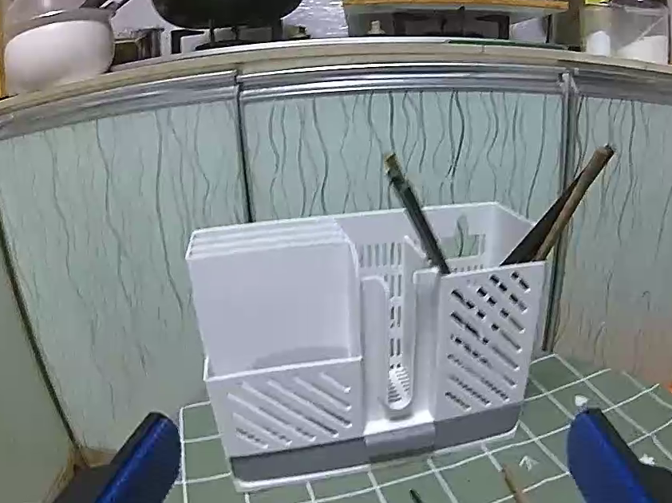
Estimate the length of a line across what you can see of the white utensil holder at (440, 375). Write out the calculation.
Physical size ≈ 18.7 cm
Opposite edges: (350, 214), (406, 455)
Size in pixels = √((406 − 350)² + (455 − 214)²) = 247 px
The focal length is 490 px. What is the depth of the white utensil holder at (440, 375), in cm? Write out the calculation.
Distance = focal length × physical size ÷ size in pixels = 490 × 18.7 ÷ 247 = 37.1 cm
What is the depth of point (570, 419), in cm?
41.2
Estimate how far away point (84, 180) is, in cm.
62.8
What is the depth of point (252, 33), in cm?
87.2
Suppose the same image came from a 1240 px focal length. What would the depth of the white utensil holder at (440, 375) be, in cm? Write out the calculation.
Distance = focal length × physical size ÷ size in pixels = 1240 × 18.7 ÷ 247 = 93.9 cm
